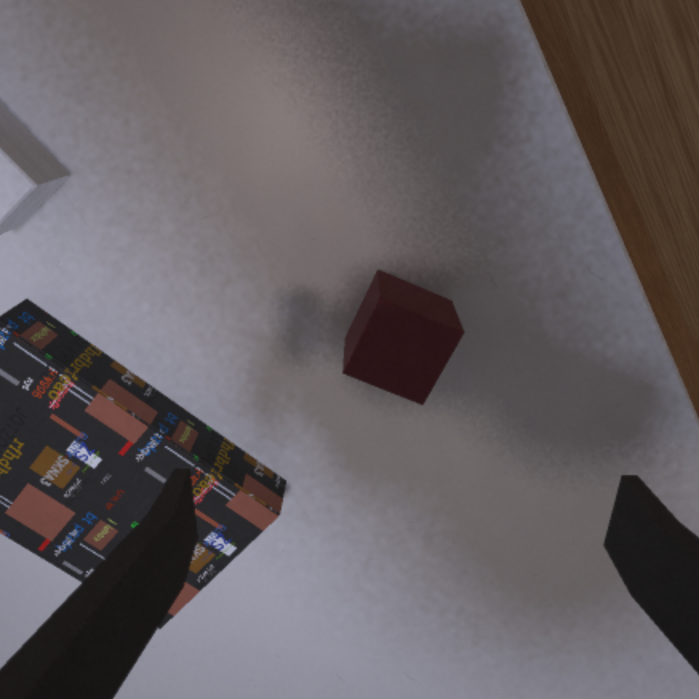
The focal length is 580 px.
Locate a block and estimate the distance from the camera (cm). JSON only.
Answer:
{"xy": [402, 338], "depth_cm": 25.1}

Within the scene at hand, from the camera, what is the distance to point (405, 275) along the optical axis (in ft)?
0.921

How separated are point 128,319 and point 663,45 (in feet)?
2.043

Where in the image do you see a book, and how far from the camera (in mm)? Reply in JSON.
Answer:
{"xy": [82, 453], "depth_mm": 296}

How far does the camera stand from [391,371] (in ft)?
0.849

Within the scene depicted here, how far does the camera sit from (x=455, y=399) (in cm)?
31.0

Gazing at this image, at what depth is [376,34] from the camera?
0.772 feet

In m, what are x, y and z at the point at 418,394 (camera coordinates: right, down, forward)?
(0.031, 0.020, 0.263)

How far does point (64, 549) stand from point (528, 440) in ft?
0.864

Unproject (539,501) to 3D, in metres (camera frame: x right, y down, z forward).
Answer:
(0.107, 0.085, 0.337)

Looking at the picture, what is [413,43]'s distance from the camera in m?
0.237

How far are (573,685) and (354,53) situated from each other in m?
0.409

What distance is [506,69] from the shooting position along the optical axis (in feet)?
0.789

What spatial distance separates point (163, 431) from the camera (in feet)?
0.959

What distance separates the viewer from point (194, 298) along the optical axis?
288 mm
